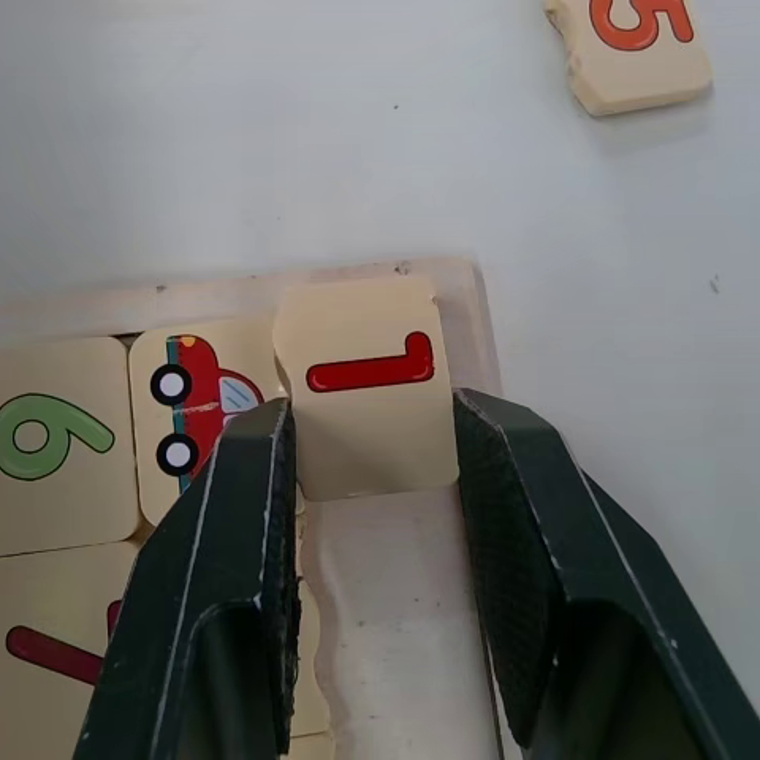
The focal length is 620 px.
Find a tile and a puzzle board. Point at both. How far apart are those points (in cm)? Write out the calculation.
Tile: at (54, 486), depth: about 10.5 cm
Puzzle board: at (368, 664), depth: about 10.4 cm
Gap across the image: about 6.1 cm
Depth gap = 10.5 - 10.4 = 0.1 cm
Total distance = sqrt(gap across the image^2 + depth gap^2) = sqrt(6.1^2 + 0.1^2) = 6.1 cm
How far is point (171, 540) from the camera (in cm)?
6.6
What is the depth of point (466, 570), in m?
0.11
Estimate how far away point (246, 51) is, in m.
0.12
